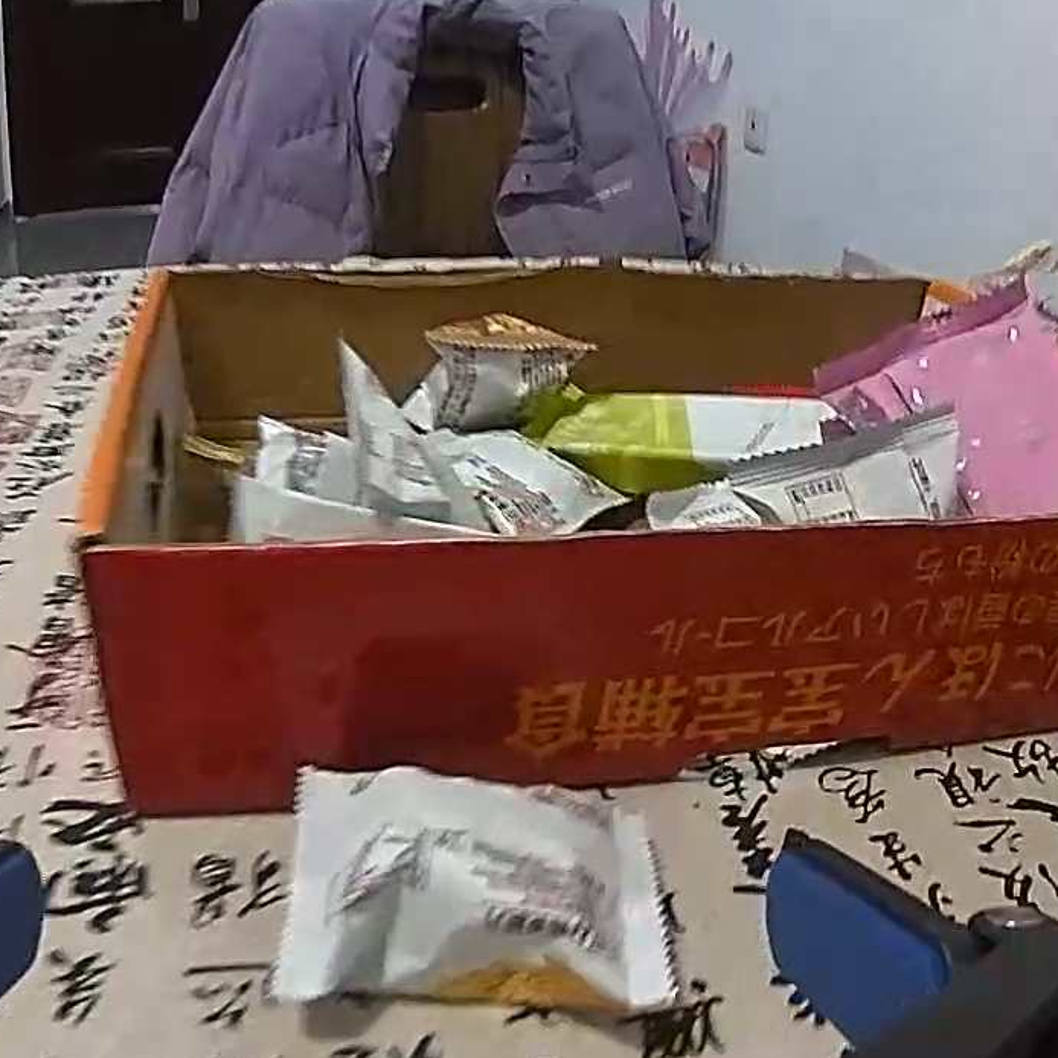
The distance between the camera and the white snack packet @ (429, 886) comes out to 0.199 m.
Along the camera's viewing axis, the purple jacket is 1.177 m out.
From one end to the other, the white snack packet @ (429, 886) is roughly 0.072 m.
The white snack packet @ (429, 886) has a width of 0.042 m.
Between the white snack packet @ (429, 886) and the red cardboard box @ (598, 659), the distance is 0.069 m.
